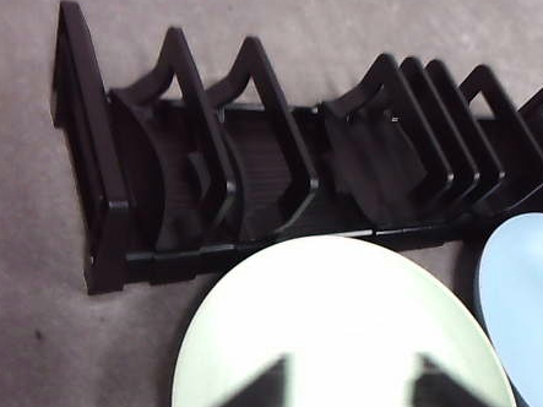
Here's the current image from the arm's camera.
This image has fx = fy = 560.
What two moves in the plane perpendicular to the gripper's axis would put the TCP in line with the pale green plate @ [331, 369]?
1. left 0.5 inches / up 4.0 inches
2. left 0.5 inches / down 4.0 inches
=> 2
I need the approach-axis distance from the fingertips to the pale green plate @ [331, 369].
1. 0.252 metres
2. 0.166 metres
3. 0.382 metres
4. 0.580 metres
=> 2
